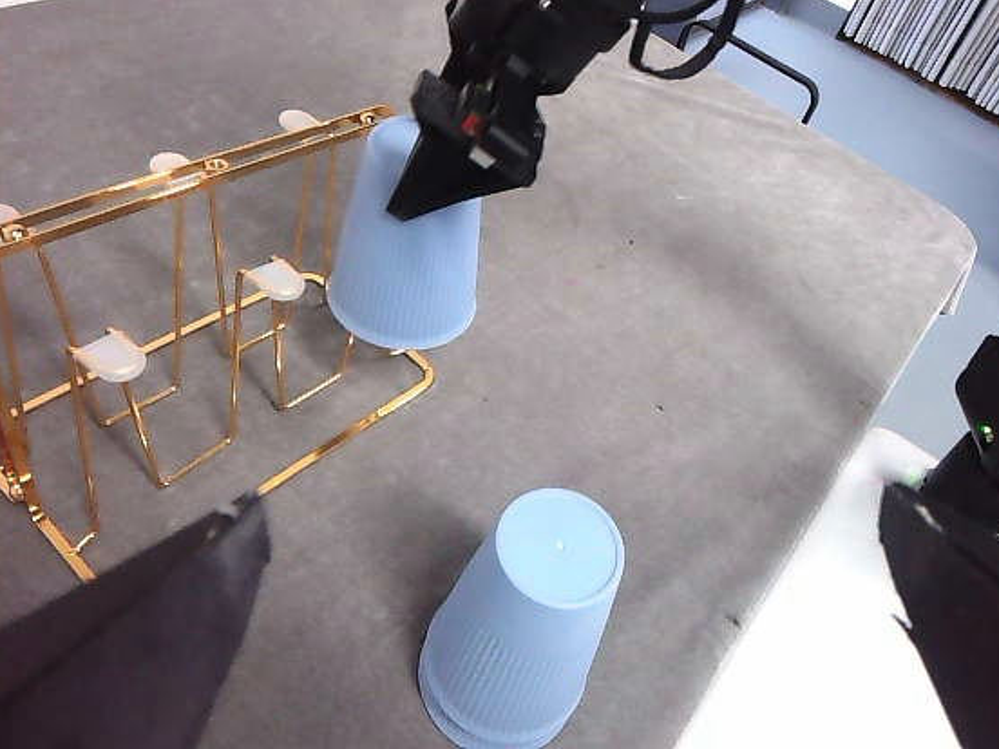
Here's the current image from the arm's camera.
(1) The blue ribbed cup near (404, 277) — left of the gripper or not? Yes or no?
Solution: yes
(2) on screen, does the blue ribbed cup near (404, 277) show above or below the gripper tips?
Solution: above
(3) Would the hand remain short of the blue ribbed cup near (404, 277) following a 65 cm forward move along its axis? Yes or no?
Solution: no
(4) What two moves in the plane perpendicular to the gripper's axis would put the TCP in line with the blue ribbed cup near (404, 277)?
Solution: left 9.2 cm, down 6.1 cm
